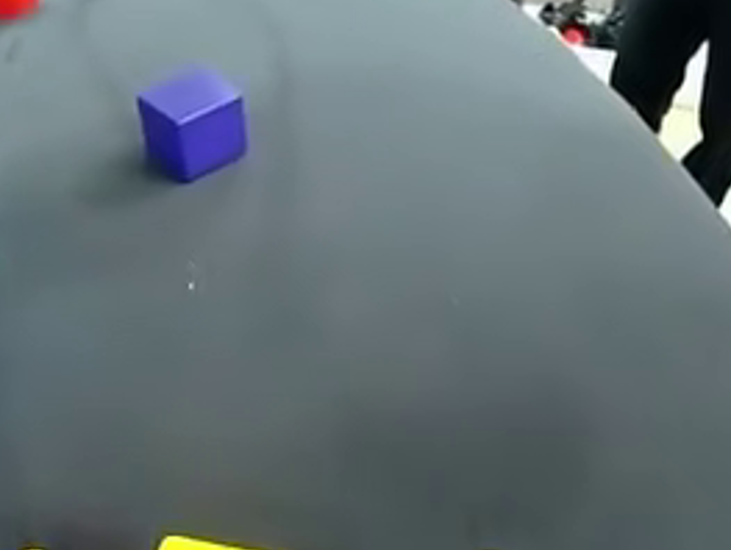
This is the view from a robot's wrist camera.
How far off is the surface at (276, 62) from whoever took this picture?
roughly 29.3 cm

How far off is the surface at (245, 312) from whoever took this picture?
roughly 18.3 cm

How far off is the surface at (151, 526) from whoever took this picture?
roughly 13.4 cm

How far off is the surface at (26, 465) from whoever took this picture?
roughly 14.0 cm

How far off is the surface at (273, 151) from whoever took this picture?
roughly 24.0 cm

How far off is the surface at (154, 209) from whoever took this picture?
roughly 21.2 cm

